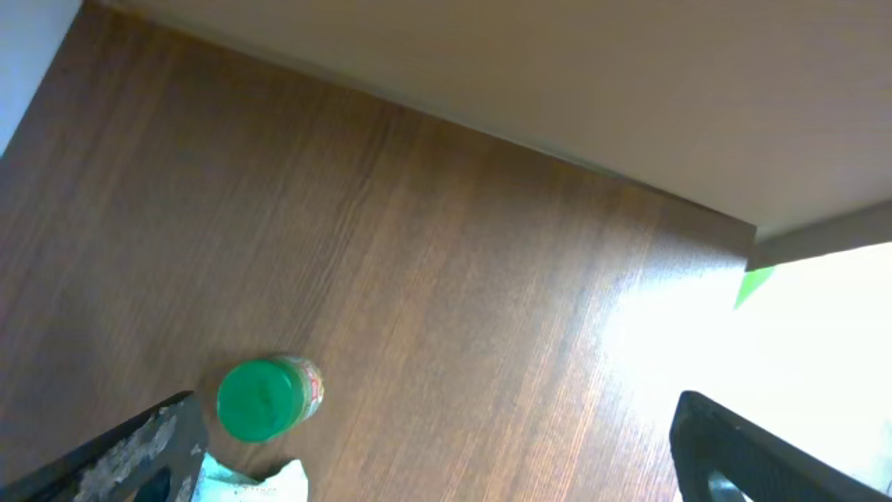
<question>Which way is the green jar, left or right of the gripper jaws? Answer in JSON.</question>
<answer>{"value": "left"}</answer>
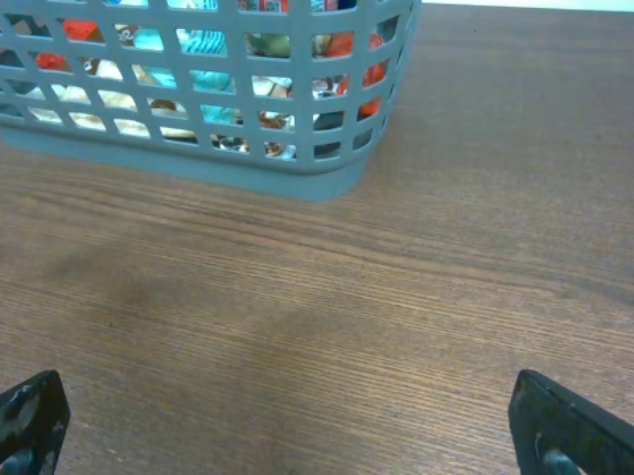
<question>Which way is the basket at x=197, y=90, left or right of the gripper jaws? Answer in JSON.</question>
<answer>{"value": "left"}</answer>
